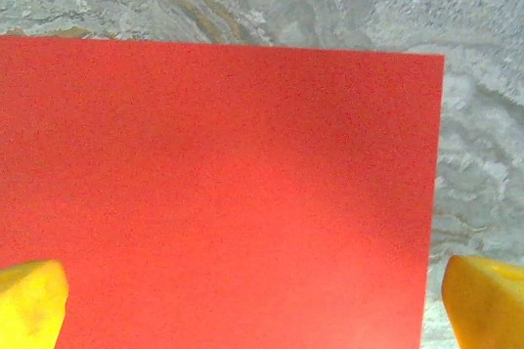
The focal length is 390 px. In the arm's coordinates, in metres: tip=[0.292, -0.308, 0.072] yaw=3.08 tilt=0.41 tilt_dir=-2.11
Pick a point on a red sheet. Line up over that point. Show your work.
Red sheet: at (230, 198)
Spot straight below the gripper: (224, 215)
Gap right in the picture ≈ 0.003 m
Gap up in the picture ≈ 0.006 m
Picture right, in the arm's axes = (cos(yaw), sin(yaw)) = (cos(3.08), sin(3.08)) = (-0.998, 0.062)
Picture up, in the arm's axes = (-sin(yaw), cos(yaw)) = (-0.062, -0.998)
Move = gap right * picture right + gap up * picture up = 0.003 * (-0.998, 0.062) + 0.006 * (-0.062, -0.998) = (-0.003, -0.006) m
Target = tip + move = (0.292, -0.308) + (-0.003, -0.006) = (0.289, -0.314) m
Length of the move = sqrt((-0.003)^2 + (-0.006)^2) = 0.007 m
Lined up before moving (within 0.02 m)? 0.007 < 0.02, so yes
